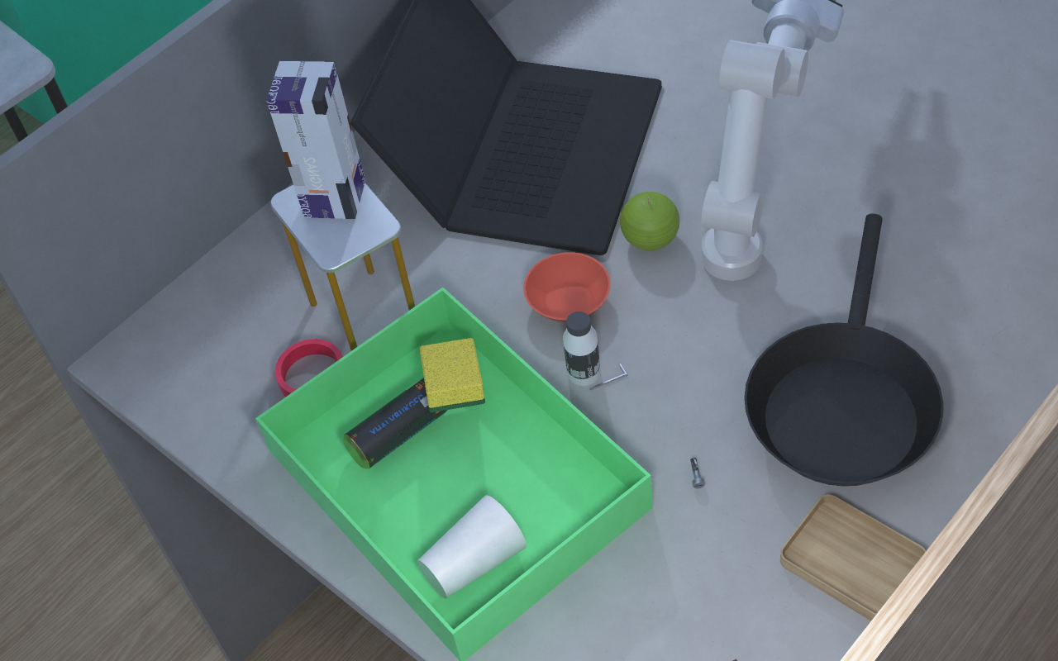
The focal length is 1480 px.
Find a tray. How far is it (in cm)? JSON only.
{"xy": [850, 555], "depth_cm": 173.4}
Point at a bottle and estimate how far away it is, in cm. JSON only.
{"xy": [581, 349], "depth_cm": 186.0}
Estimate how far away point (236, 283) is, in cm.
208.4
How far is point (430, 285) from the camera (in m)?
2.049
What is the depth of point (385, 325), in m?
2.013
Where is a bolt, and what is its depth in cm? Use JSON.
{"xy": [697, 479], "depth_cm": 180.2}
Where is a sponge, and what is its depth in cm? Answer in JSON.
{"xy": [451, 375], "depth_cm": 183.1}
